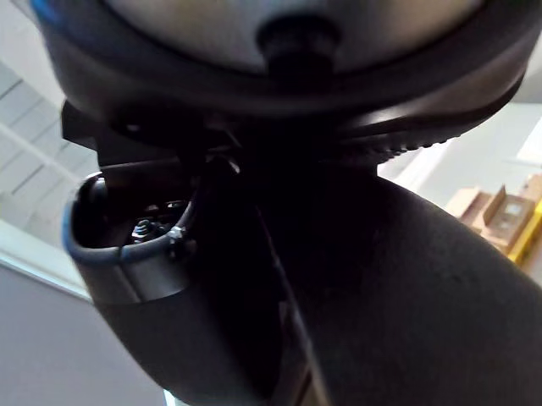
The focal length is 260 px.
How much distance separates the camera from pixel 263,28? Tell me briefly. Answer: Roughly 0.047 metres from the viewpoint.
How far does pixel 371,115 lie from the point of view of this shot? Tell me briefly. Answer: Looks like 0.060 metres.
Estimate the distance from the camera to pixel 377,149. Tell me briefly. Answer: Close to 0.071 metres.
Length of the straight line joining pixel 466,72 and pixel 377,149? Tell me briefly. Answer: Close to 0.025 metres.
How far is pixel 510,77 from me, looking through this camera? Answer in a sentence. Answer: That's 0.062 metres.
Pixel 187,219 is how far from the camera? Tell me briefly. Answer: Around 0.067 metres.
